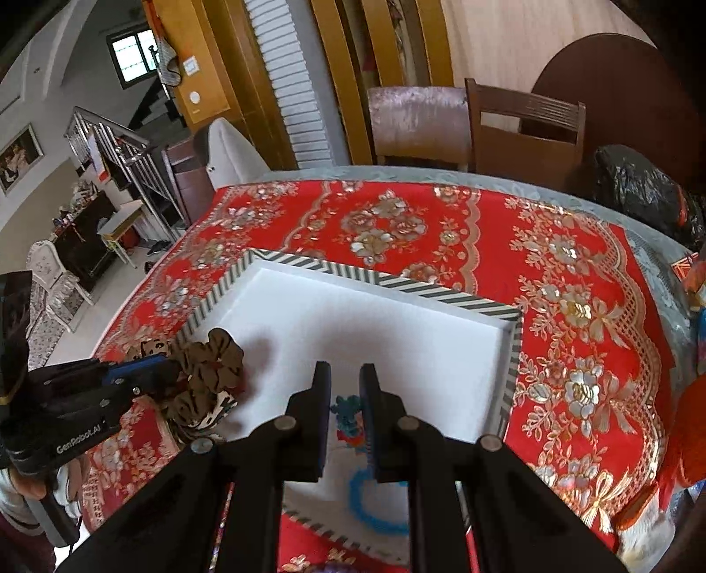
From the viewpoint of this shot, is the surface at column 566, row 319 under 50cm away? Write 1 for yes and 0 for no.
1

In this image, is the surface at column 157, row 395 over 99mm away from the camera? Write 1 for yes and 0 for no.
1

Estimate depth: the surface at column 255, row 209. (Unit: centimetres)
50.1cm

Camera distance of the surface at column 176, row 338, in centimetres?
26.9cm

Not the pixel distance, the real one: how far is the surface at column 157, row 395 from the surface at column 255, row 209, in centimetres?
42.8cm

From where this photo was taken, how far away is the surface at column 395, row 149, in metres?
0.831m

